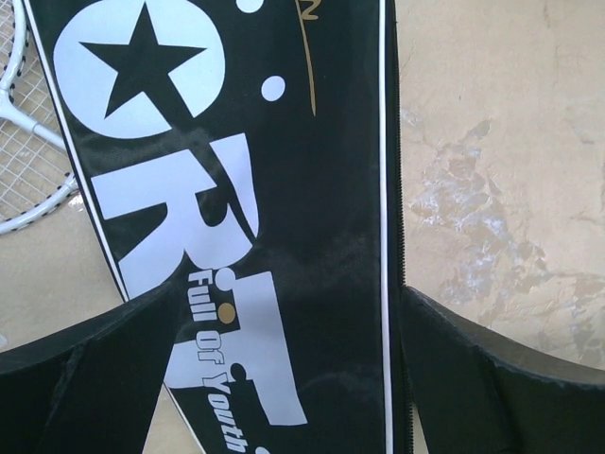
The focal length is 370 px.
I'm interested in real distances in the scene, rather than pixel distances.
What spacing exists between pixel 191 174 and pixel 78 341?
15.4 centimetres

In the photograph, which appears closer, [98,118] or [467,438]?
[467,438]

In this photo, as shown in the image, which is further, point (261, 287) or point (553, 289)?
point (553, 289)

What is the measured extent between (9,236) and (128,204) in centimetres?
8.9

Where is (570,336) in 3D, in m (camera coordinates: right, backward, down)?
(0.267, -0.371, 0.108)

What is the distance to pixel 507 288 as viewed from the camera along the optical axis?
0.349m

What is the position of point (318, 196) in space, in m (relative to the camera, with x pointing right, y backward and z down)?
(0.005, -0.199, -0.018)

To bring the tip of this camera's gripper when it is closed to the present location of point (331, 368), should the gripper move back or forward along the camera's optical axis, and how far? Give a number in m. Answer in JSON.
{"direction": "forward", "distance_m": 0.042}

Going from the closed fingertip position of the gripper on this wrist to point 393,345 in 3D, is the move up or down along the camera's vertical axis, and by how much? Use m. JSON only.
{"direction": "down", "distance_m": 0.032}

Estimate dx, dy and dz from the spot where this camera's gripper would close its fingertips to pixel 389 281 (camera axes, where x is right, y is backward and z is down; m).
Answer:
(0.048, -0.033, 0.001)

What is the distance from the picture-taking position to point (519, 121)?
35.1cm

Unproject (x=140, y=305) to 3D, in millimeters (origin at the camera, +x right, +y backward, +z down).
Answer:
(-51, -111, 23)

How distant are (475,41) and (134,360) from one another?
37.4cm

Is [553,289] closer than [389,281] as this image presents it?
No

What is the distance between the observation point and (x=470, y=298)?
338 mm

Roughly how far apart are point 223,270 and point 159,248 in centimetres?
4.6

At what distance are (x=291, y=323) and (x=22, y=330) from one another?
0.190 metres

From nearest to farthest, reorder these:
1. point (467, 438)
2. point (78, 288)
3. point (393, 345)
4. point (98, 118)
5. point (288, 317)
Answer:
point (467, 438) → point (393, 345) → point (288, 317) → point (98, 118) → point (78, 288)

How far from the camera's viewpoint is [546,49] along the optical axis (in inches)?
14.10

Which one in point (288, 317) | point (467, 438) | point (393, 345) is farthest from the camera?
point (288, 317)

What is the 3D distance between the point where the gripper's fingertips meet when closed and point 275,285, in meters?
0.056

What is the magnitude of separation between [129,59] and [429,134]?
24.1cm

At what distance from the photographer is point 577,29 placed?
36.8 centimetres

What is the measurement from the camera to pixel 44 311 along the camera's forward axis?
0.814 ft

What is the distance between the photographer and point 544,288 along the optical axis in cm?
36.1

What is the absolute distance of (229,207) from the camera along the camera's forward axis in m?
0.218

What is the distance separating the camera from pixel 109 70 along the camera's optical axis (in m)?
0.230
